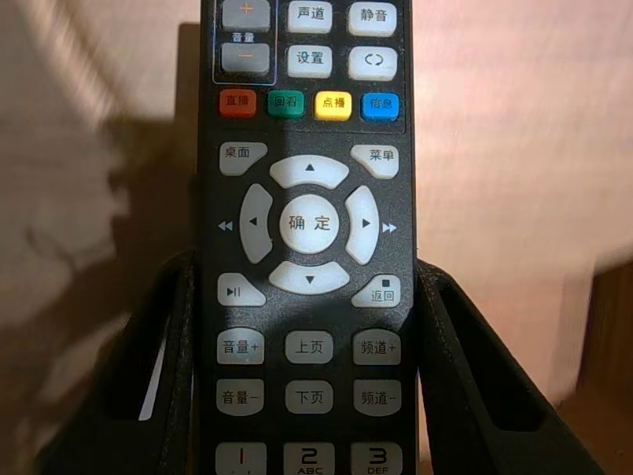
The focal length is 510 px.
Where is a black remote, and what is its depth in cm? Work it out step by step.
Location: (306, 364)
Edges: (198, 279), (414, 279)
Size in pixels = 414 - 198 = 216 px
Actual size ~ 3.8 cm
Depth = focal length * actual size / size in pixels = 510 * 3.8 / 216 = 9.0 cm
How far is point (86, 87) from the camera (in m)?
0.219
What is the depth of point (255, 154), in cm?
9.1
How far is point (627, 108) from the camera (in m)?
0.232
